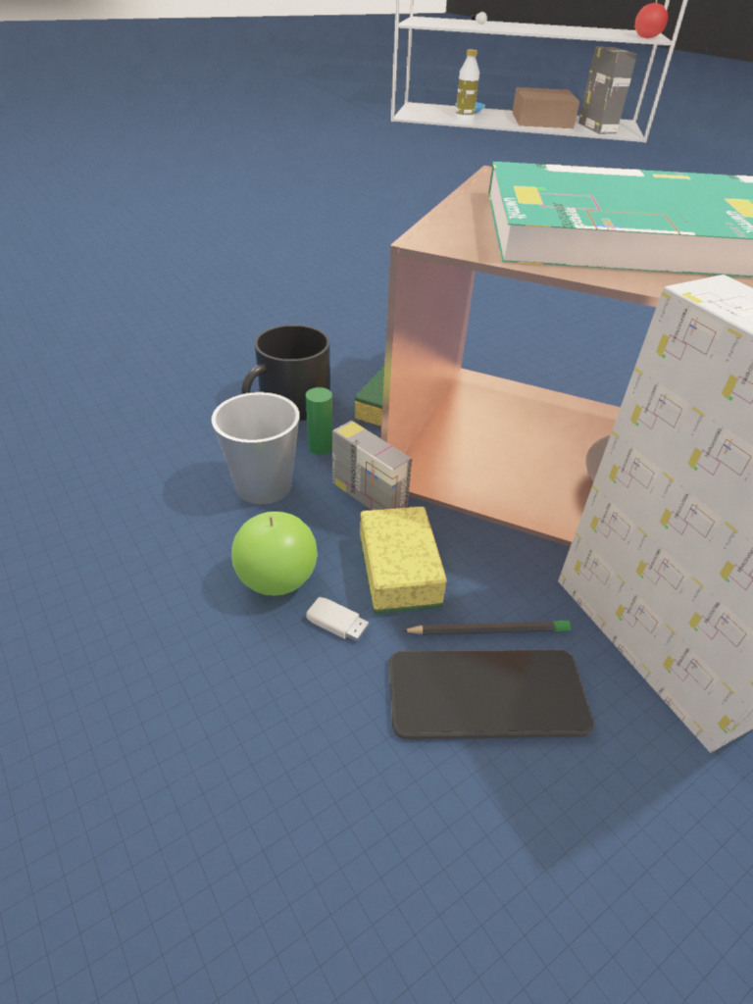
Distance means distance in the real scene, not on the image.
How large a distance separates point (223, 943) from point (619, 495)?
1.281 ft

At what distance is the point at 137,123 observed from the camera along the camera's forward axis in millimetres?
1819

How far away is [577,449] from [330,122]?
1.69 meters

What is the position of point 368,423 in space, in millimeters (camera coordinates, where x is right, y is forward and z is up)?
(-10, 742, 95)

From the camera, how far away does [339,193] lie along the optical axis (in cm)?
139.3

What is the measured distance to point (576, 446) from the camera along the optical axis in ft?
2.33

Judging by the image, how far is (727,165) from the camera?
169.7 cm

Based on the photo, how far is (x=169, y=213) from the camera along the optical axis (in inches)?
49.56

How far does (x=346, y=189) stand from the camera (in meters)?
1.42

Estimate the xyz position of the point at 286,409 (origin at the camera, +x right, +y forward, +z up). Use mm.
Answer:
(-90, 618, 93)

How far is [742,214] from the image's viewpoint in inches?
19.13

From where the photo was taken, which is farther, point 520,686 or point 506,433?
point 506,433

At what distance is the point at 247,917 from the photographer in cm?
36.7

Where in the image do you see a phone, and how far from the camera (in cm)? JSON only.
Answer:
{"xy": [487, 694], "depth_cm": 47.1}

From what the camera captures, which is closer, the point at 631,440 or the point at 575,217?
the point at 631,440

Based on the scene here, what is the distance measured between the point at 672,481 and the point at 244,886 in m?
0.38

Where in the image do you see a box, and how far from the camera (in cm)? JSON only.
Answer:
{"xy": [370, 468], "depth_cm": 59.5}

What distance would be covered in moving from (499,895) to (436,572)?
0.764 ft
